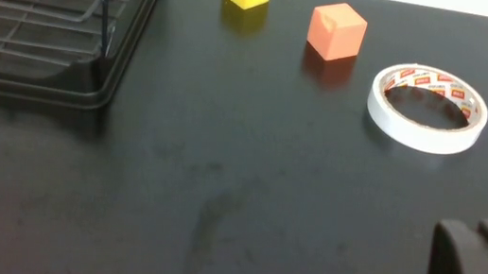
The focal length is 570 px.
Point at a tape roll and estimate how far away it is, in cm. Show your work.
Position in the image: (428, 139)
Endpoints: (372, 82), (479, 135)
Apparent span = √((479 − 372)² + (135 − 82)²) = 119 px
Real span ≈ 9.8 cm
Distance = focal length × real span ÷ apparent span = 570 × 9.8 ÷ 119 = 46.9 cm
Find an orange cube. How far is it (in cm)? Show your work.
Position in the image: (336, 34)
Endpoints: (328, 59), (344, 3)
Apparent span = √((344 − 328)² + (59 − 3)²) = 58 px
Real span ≈ 5.9 cm
Distance = focal length × real span ÷ apparent span = 570 × 5.9 ÷ 58 = 58.0 cm
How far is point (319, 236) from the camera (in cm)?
38.7
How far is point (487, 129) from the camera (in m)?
0.51
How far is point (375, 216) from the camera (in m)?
0.41
